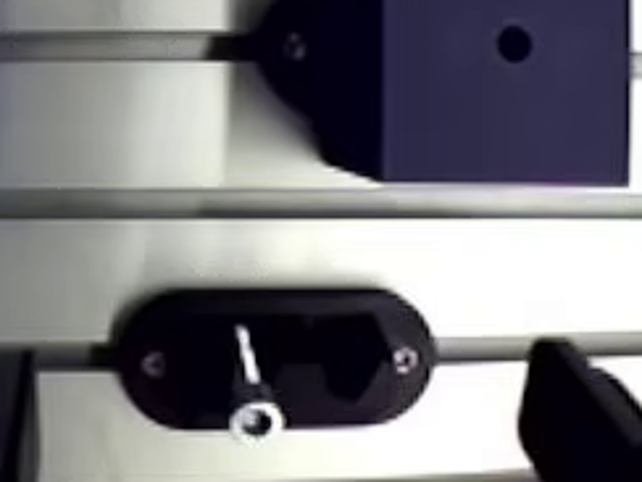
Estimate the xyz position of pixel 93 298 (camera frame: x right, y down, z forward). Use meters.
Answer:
(-0.073, 0.019, 0.320)

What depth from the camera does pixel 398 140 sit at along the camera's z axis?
260 mm

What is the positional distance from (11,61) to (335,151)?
4.16 inches

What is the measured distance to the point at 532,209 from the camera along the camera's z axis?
13.86 inches

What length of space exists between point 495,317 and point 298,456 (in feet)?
0.274

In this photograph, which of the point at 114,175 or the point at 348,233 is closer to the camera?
the point at 114,175

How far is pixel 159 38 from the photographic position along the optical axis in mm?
319

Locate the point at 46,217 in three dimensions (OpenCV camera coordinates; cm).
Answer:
(-8.8, -0.8, 31.5)

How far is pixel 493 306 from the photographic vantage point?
0.349 metres

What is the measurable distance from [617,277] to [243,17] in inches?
6.39

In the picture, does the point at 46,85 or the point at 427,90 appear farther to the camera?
the point at 46,85

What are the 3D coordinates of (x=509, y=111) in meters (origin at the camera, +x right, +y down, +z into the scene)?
(0.051, -0.034, 0.266)

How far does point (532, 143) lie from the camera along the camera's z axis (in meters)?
0.269

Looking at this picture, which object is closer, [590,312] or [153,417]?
[153,417]

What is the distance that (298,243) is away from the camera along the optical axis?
33.2 centimetres

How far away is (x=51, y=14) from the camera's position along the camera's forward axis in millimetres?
303

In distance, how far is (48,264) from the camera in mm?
315

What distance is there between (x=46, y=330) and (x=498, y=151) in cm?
15.4

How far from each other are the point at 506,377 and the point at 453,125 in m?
0.124

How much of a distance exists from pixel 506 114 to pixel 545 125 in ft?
0.040

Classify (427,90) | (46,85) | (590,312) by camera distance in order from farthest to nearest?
(590,312), (46,85), (427,90)

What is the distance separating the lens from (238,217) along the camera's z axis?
32.8 centimetres

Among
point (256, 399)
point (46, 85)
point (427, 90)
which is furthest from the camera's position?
point (46, 85)
